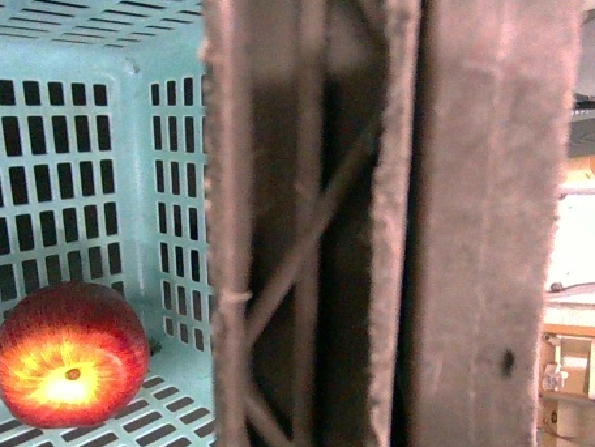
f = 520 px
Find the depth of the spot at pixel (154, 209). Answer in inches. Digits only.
12.6

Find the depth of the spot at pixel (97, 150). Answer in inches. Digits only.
12.5

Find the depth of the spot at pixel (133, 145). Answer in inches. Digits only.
12.8

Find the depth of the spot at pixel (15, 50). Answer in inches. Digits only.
10.2

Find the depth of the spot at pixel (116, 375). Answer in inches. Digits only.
9.6

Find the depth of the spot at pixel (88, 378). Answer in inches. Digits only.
9.4

